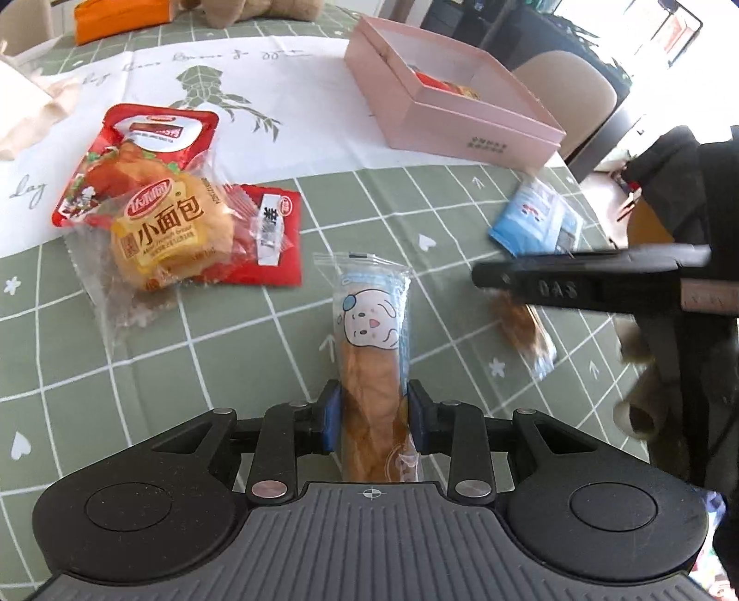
greater camera distance (the long bread stick packet near (x=373, y=352), point (x=136, y=107))	point (x=136, y=107)
depth diff point (x=310, y=148) - point (x=198, y=196)	10.0cm
camera range to the checked green tablecloth near (x=231, y=352)	16.3cm
point (x=81, y=291) depth value	14.5cm
distance from camera to point (x=148, y=340)	15.0cm
